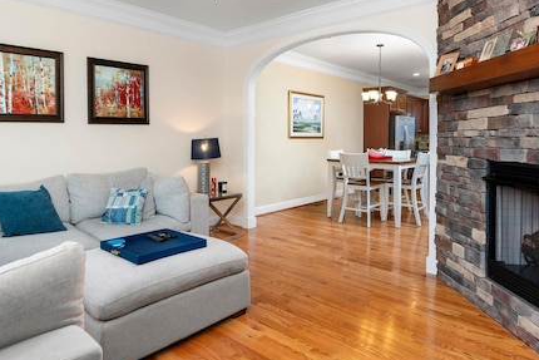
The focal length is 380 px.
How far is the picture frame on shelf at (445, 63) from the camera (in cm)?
296.1
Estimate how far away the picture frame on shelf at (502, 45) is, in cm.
235.5
